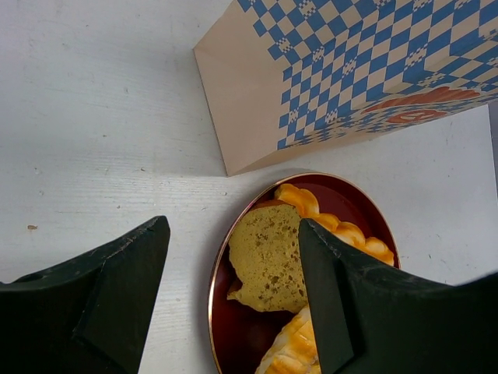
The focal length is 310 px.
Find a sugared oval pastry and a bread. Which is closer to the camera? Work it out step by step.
Sugared oval pastry: at (292, 354), depth: about 25.5 cm
Bread: at (265, 257), depth: about 31.4 cm
Compare the depths: 25.5 < 31.4
Answer: sugared oval pastry
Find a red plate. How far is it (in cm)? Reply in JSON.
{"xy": [243, 333], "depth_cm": 33.1}
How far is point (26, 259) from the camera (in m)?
0.25
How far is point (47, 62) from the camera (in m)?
0.27
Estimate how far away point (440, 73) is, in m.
0.15
